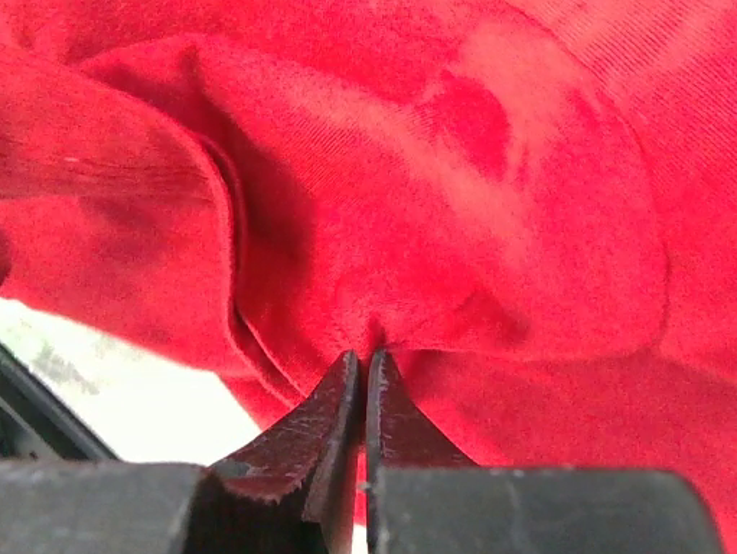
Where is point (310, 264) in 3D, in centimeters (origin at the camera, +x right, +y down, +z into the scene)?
(-1.5, -0.3, 15.4)

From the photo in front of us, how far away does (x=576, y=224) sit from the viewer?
115 millimetres

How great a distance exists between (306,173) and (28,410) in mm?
207

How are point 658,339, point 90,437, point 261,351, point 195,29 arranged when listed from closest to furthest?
point 658,339 < point 195,29 < point 261,351 < point 90,437

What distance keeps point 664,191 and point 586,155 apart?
0.055 ft

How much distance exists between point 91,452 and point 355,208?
0.198 meters

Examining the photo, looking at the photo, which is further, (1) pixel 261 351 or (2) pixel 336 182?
(1) pixel 261 351

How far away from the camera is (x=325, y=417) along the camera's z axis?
96 millimetres

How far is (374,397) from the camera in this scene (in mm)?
107

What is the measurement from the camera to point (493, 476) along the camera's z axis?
0.107 feet

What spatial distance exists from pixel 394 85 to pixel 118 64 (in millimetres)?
75

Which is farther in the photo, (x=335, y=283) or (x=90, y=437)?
(x=90, y=437)

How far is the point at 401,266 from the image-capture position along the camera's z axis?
0.141 metres

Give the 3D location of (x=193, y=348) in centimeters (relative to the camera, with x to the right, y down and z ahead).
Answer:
(-5.8, 2.4, 19.1)

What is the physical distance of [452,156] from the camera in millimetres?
122

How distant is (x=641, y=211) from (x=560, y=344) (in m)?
0.034

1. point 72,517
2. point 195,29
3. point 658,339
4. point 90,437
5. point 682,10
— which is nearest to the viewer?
point 72,517

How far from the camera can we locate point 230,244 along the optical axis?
6.09 inches

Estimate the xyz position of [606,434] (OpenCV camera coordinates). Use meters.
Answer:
(0.061, 0.041, 0.142)

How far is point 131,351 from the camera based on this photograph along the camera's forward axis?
0.227m

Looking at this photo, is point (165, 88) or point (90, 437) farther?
point (90, 437)

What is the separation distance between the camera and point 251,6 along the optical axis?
13.8 cm

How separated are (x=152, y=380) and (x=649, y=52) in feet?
0.668
